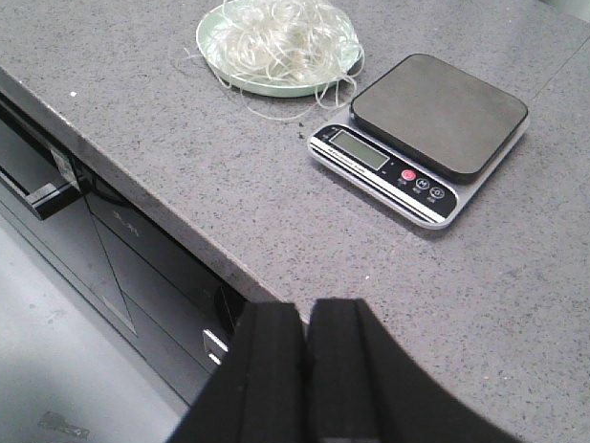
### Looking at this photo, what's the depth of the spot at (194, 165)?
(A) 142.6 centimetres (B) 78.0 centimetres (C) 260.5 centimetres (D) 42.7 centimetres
D

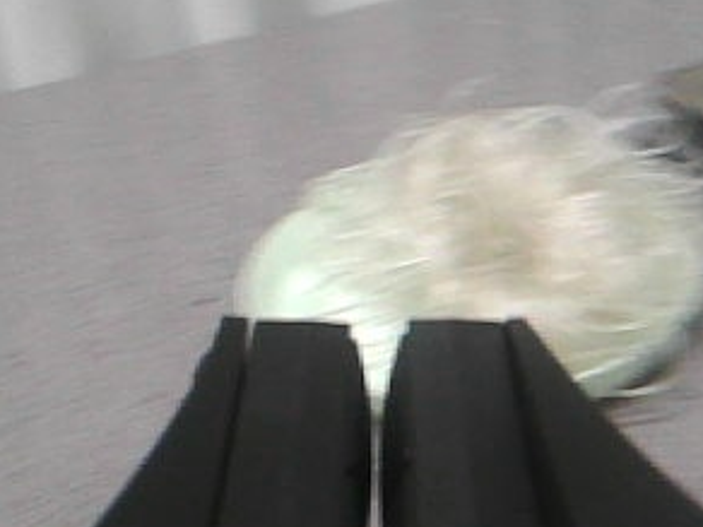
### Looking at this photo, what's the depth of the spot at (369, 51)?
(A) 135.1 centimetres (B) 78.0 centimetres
B

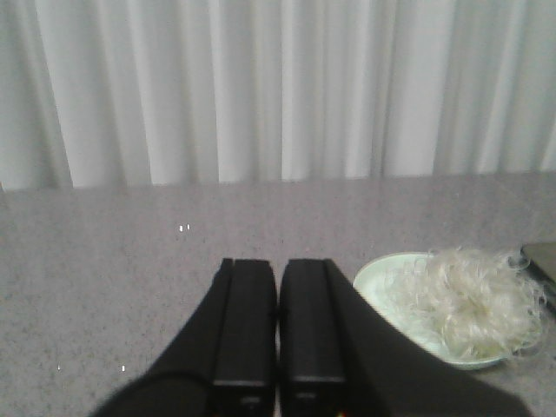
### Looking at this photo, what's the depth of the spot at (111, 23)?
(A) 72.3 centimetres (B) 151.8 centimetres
A

